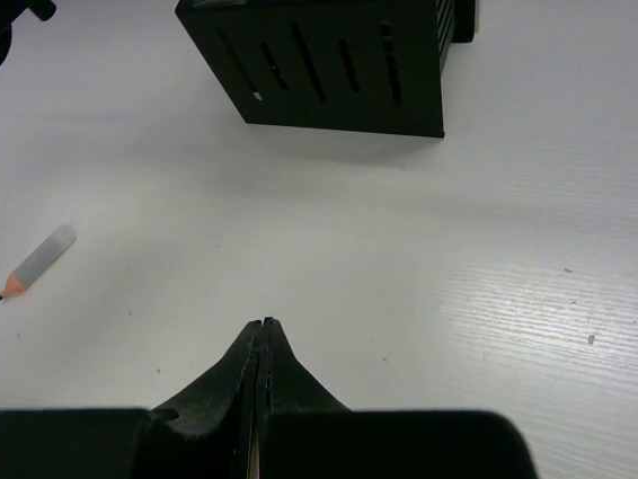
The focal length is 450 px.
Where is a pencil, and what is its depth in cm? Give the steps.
Position in the image: (58, 242)
Endpoints: (0, 300), (72, 227)
Apparent size = √((72 - 0)² + (300 - 227)²) = 103 px
Physical size ≈ 10.5 cm
Depth = focal length · physical size / apparent size = 450 · 10.5 / 103 = 45.9 cm
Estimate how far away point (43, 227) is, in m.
0.483
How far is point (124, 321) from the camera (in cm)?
39.6
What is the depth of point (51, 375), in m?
0.403
